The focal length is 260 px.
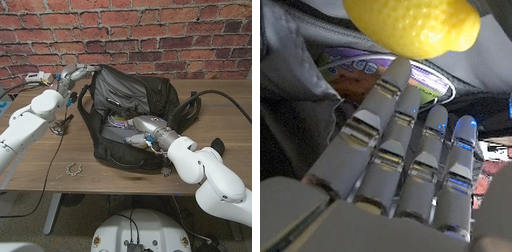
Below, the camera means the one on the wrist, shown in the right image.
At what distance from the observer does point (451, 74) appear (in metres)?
0.286

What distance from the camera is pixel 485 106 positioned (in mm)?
327

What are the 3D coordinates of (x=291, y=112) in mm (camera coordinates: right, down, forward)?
(-68, -8, 215)

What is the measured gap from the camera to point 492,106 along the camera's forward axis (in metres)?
0.319

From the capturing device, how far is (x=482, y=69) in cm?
26.0

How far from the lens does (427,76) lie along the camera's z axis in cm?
29.0

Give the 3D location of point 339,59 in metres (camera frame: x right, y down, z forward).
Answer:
(-0.041, -0.058, 0.272)

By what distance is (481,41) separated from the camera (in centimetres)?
22.1

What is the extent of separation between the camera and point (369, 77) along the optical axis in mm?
293

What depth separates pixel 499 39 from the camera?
0.205m

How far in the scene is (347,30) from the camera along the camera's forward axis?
0.238 metres
